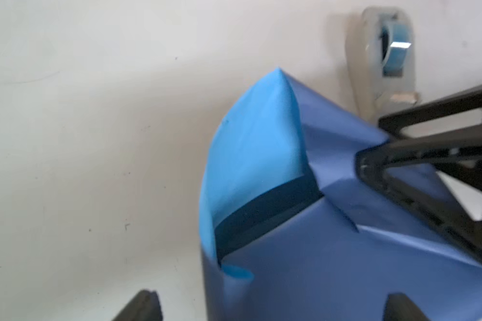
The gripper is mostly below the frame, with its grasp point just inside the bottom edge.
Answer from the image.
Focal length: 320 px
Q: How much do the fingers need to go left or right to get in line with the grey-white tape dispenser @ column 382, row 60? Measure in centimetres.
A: right 11.0 centimetres
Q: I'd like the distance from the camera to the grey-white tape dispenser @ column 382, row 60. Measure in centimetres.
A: 32.5 centimetres
